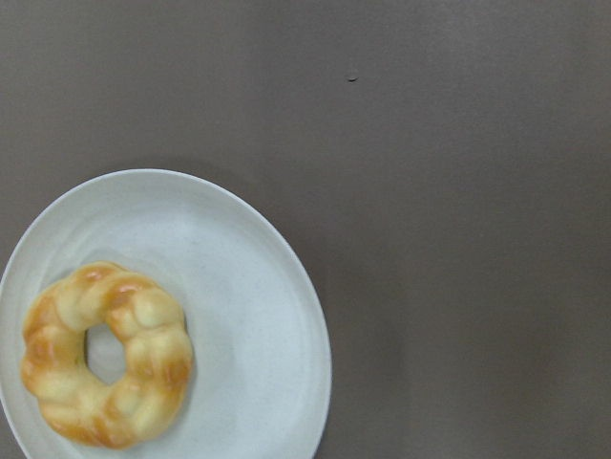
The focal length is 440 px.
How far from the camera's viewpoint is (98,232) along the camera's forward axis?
0.848ft

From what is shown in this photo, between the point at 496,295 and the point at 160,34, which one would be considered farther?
the point at 160,34

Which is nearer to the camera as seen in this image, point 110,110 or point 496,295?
point 496,295

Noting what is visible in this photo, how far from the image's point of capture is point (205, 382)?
25.1 centimetres

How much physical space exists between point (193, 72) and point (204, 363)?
0.548 feet

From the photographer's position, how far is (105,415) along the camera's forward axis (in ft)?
0.774

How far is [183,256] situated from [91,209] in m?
0.058

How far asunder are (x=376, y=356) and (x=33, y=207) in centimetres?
22.8

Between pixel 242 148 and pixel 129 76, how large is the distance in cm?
8.4

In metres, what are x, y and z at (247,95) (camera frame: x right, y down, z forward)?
(-0.033, -0.075, 0.248)

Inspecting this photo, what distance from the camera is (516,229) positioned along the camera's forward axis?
0.221 meters

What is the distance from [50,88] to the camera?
274 mm

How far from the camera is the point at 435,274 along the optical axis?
229mm

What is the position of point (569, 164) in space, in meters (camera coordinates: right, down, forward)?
(0.129, -0.031, 0.216)

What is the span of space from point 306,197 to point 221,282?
0.067 meters

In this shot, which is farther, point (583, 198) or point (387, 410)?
point (387, 410)

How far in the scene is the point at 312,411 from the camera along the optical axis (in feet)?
0.737

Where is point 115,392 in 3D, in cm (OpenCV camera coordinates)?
(-10.4, 8.9, 23.9)

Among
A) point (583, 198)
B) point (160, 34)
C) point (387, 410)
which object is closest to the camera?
point (583, 198)

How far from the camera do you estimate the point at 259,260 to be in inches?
9.46

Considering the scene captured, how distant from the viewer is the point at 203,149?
254 millimetres

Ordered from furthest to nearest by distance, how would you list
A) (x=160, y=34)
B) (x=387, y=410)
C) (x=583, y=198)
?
(x=160, y=34)
(x=387, y=410)
(x=583, y=198)

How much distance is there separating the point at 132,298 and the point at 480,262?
0.182 metres
